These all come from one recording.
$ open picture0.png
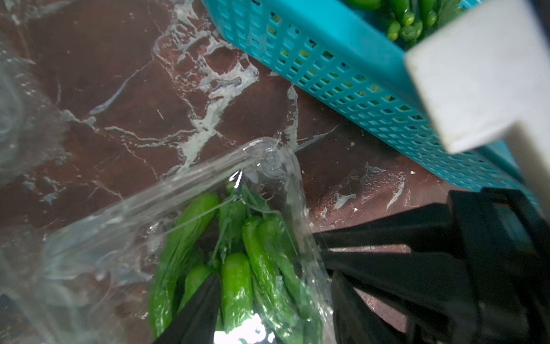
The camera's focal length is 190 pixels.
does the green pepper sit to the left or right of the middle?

left

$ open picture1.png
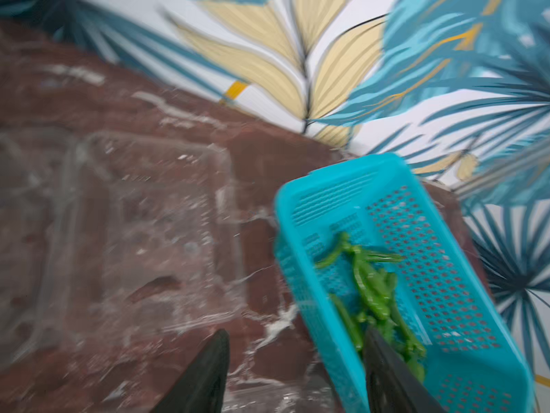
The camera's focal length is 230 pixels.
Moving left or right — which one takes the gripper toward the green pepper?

right

